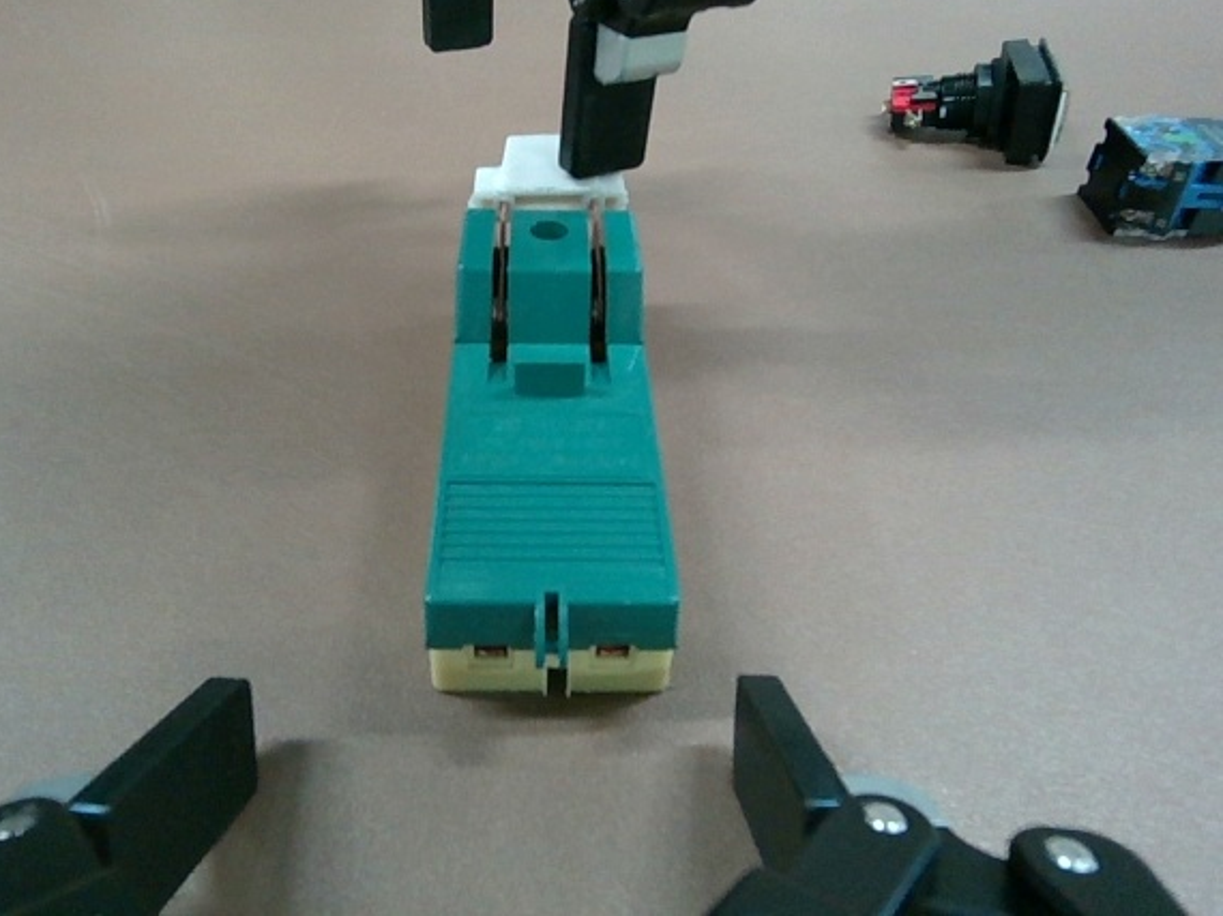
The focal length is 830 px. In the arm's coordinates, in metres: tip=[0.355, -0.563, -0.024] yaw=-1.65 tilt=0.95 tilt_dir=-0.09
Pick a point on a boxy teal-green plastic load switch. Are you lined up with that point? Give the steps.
Boxy teal-green plastic load switch: pixel (548, 509)
Where the gripper would land if it went straight down: (490, 724)
Gap right in the picture: about 0.011 m
Gap up in the picture: about 0.020 m
Picture right, in the arm's axes = (cos(yaw), sin(yaw)) = (cos(-1.65), sin(-1.65)) = (-0.079, -0.997)
Picture up, in the arm's axes = (-sin(yaw), cos(yaw)) = (0.997, -0.079)
Move = gap right * picture right + gap up * picture up = 0.011 * (-0.079, -0.997) + 0.020 * (0.997, -0.079) = (0.019, -0.013) m
Goal = tip + move = (0.355, -0.563) + (0.019, -0.013) = (0.374, -0.576) m
Distance to move = sqrt(0.019^2 + (-0.013)^2) = 0.023 m
Lined up (within 0.02 m)? 0.023 >= 0.02, so no
